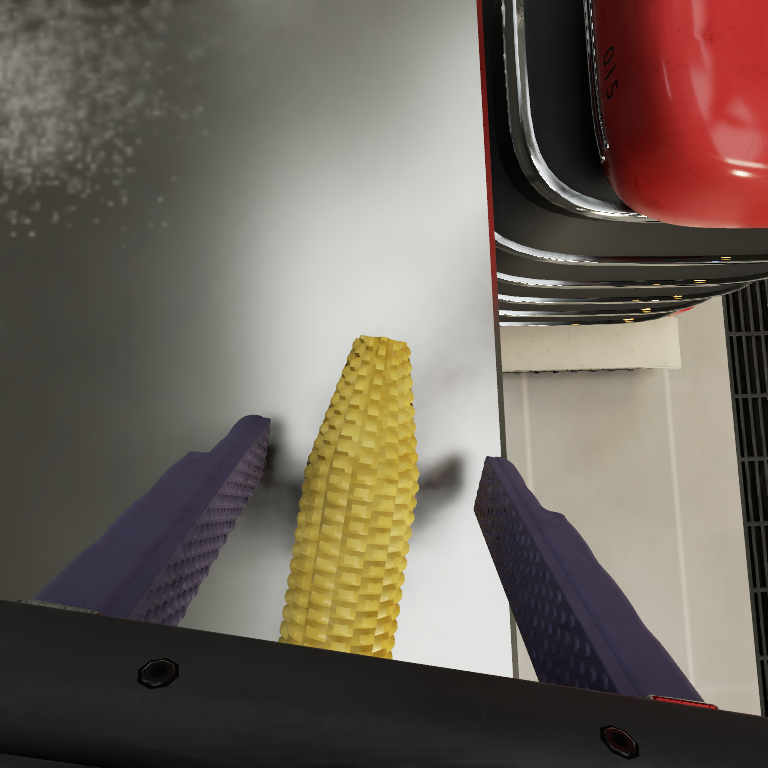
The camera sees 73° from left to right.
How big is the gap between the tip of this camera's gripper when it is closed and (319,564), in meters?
0.043

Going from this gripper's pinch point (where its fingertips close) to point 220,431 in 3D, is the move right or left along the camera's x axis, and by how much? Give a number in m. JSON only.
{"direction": "left", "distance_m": 0.070}

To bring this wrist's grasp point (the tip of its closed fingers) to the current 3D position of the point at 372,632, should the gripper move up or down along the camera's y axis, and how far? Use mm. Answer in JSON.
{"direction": "down", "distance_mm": 59}

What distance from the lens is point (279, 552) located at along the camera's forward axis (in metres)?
0.231

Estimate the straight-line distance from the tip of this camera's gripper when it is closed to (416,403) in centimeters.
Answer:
4.6

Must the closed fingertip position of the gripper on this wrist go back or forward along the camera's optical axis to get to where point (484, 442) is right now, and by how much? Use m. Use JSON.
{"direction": "forward", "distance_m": 0.035}

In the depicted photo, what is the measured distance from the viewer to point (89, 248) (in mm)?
237

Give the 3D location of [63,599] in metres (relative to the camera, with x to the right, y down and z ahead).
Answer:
(-0.054, 0.036, 0.087)

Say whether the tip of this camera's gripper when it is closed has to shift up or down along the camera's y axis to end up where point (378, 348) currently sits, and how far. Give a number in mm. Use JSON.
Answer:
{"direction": "up", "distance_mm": 46}

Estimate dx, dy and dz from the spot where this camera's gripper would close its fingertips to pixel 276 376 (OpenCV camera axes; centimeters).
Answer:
(-4.5, -3.5, 3.2)

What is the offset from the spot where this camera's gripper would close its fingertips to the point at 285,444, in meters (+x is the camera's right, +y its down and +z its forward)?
(-0.041, -0.005, 0.029)

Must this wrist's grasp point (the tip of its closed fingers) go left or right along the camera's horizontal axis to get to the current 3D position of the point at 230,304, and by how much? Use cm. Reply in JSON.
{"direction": "left", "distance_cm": 6.7}

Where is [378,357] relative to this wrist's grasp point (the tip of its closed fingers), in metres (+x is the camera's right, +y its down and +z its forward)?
(0.002, -0.043, 0.000)

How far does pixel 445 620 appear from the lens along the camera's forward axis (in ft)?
0.763

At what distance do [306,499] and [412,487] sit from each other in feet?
0.137

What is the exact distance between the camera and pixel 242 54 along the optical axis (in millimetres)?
251

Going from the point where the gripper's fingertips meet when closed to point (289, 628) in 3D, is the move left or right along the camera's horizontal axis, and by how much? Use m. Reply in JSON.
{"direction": "left", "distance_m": 0.031}

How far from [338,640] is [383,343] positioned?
11.1 centimetres

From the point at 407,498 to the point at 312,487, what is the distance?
0.120ft

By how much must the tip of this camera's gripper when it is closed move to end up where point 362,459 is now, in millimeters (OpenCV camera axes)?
(-4, -4, -14)
